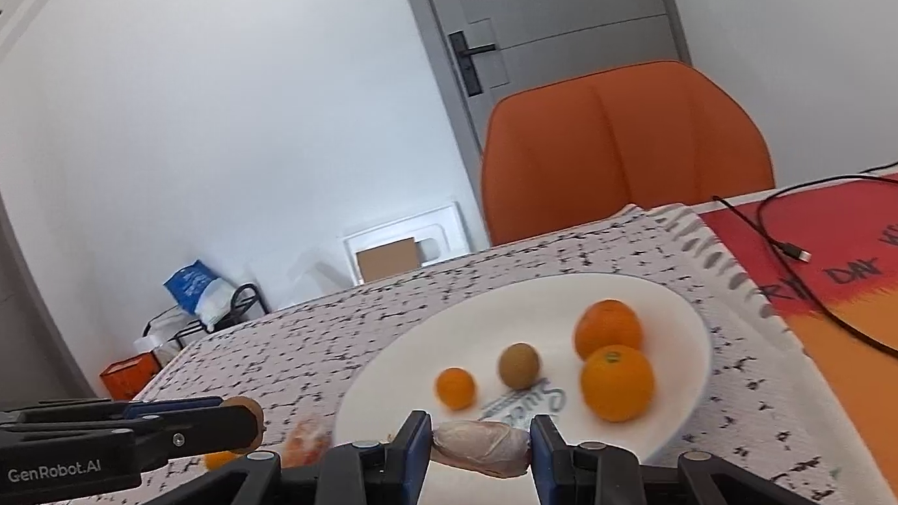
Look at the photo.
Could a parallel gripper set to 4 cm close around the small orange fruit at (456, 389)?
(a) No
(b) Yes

b

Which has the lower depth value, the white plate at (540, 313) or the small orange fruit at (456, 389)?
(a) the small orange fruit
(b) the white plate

a

